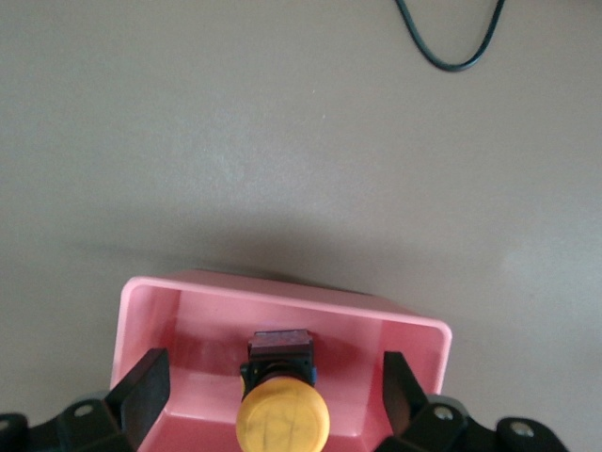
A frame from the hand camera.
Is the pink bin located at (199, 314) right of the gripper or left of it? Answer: left
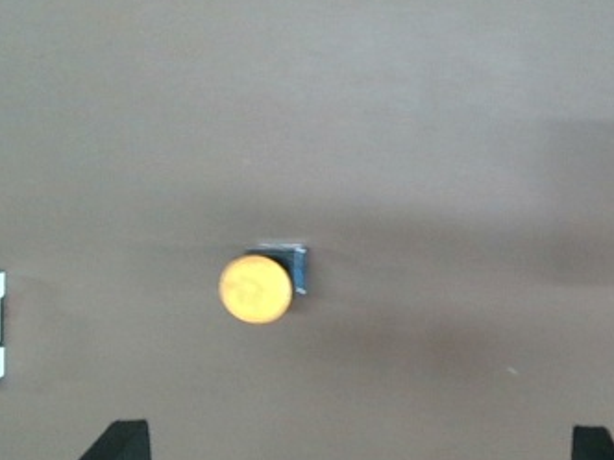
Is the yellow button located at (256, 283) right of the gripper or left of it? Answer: left
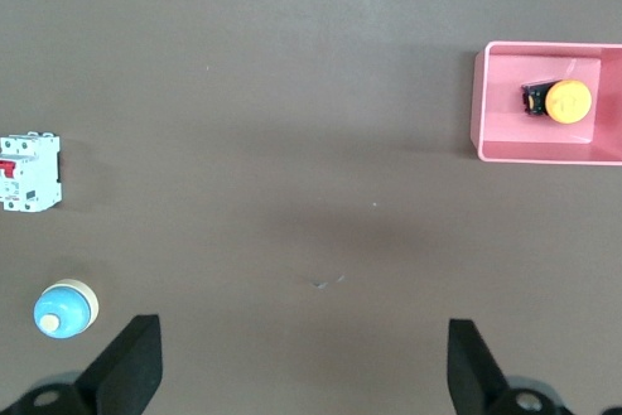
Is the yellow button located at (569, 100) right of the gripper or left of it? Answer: right
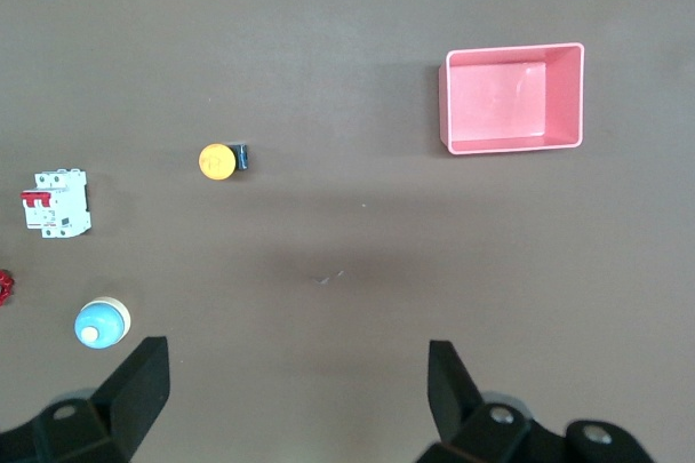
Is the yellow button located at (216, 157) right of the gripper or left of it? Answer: left
